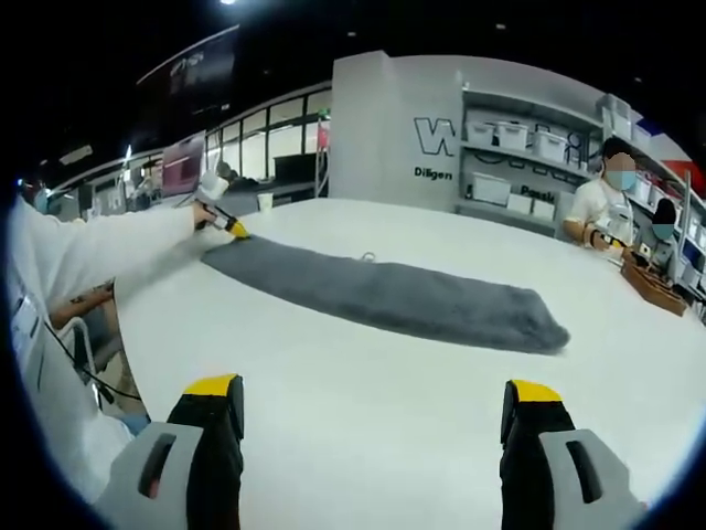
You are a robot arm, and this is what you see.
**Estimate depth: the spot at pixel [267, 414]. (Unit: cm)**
17.1 centimetres.

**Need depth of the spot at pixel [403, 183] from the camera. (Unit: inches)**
107.9 inches.

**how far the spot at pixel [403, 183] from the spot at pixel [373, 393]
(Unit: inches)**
112.9 inches.

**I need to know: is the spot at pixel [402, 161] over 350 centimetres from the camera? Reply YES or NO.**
NO.

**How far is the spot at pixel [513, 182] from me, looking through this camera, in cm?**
212.7 centimetres.

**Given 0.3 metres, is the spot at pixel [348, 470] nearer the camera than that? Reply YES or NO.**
YES.

